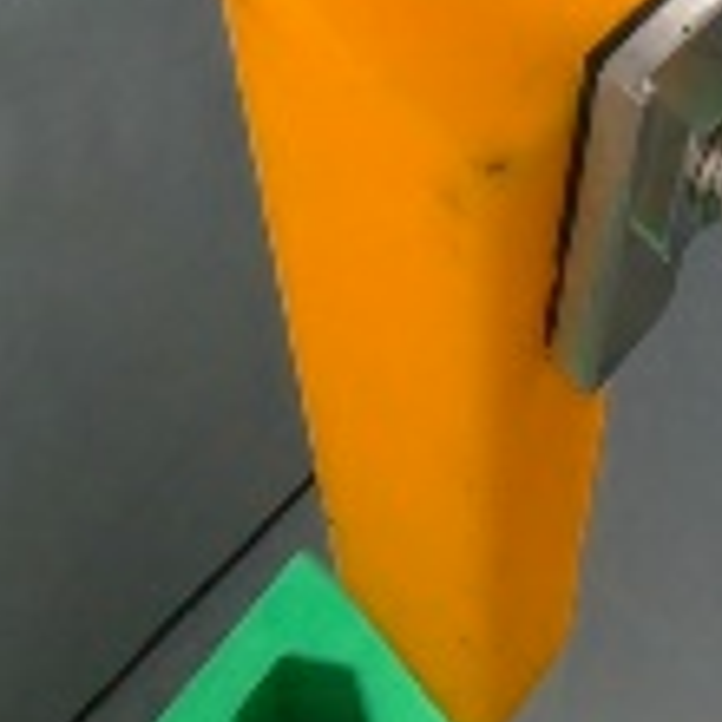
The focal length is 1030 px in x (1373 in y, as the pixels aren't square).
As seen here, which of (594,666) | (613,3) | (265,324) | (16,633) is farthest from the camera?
(265,324)

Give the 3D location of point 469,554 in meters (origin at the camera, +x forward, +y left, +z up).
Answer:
(0.164, -0.017, -0.023)

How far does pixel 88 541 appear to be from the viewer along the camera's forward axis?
431 millimetres

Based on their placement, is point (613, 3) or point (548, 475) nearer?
point (613, 3)

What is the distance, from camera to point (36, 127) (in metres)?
0.424

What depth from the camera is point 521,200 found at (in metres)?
0.111

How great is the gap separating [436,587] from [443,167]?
9.1cm

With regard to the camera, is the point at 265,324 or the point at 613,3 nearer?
the point at 613,3

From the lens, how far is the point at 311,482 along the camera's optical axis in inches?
19.44

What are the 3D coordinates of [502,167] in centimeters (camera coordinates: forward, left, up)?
(10.7, -1.5, 1.5)

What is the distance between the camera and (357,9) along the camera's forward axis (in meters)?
0.117

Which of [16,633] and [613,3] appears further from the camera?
[16,633]

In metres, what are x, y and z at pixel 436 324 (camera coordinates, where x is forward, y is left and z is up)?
(0.131, -0.010, 0.003)

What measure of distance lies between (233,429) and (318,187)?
0.335 m

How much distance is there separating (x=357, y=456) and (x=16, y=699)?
11.00 inches

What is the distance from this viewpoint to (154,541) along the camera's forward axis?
0.446 m

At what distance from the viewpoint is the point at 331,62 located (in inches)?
4.62

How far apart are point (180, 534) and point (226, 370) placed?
0.059 metres

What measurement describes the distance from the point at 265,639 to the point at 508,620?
0.716ft

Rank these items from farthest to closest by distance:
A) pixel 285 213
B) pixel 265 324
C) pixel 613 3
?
pixel 265 324 → pixel 285 213 → pixel 613 3

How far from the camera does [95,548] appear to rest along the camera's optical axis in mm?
432

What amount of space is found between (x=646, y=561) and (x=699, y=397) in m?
0.086

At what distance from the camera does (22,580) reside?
416 mm
